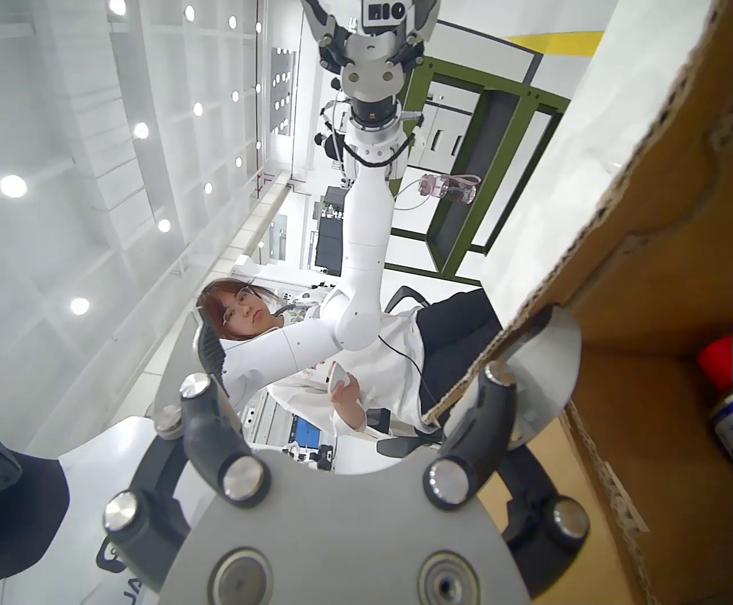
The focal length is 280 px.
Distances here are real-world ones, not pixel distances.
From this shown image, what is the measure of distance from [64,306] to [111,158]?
217.3 centimetres

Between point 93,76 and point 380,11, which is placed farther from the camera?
point 93,76

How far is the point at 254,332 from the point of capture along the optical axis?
2.652 feet

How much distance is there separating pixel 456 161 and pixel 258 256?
19.481 ft

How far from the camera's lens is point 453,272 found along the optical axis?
103.6 centimetres

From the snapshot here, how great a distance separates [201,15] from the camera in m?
4.324

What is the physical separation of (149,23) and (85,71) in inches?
49.76

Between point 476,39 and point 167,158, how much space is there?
5.140 meters

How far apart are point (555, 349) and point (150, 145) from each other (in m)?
5.775

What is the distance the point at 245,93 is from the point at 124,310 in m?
5.168

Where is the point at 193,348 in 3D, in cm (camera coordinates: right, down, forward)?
(-5.9, 2.1, 9.8)

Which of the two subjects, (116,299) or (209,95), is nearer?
(116,299)

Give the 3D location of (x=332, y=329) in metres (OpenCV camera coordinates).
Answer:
(-0.048, 0.073, 0.526)

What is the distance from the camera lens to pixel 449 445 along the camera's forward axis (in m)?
0.067

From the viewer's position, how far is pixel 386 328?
83.3 centimetres

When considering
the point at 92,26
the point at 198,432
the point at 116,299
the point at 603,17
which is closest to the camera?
the point at 198,432

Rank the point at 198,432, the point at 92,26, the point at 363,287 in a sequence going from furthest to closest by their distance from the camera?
the point at 92,26
the point at 363,287
the point at 198,432

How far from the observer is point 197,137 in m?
4.982

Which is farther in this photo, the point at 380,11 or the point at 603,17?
the point at 603,17

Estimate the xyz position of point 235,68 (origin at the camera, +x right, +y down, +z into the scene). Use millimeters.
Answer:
(-2526, -4628, 5441)

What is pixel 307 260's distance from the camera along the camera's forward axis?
642.3cm

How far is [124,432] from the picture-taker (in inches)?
13.27

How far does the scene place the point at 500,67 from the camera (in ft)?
4.093
